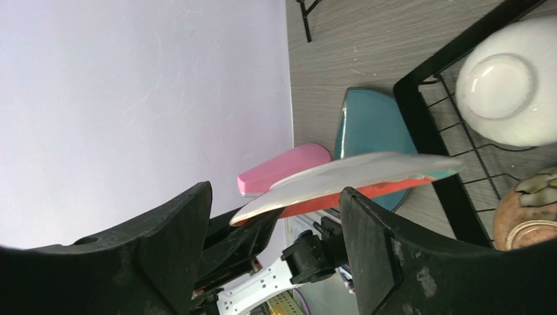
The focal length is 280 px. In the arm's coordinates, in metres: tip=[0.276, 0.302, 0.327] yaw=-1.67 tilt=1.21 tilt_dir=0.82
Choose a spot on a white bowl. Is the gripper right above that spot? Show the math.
White bowl: pixel (507, 75)
Where the gripper would land: (421, 164)
Offset right in the image ≈ -0.012 m (as if seen from straight overhead; perspective puts the point's pixel right of the landing spot)
Offset up in the image ≈ 0.060 m
Image right, in the arm's axes = (cos(yaw), sin(yaw)) = (cos(-1.67), sin(-1.67)) = (-0.099, -0.995)
Image up, in the arm's axes = (-sin(yaw), cos(yaw)) = (0.995, -0.099)
Move = offset right × image right + offset up × image up = -0.012 × (-0.099, -0.995) + 0.060 × (0.995, -0.099) = (0.061, 0.006) m
Target = tip + move = (0.276, 0.302) + (0.061, 0.006) = (0.337, 0.308) m
Distance to move = √(0.061² + 0.006²) = 0.061 m
Lined up (within 0.02 m)? 0.061 ≥ 0.02, so no
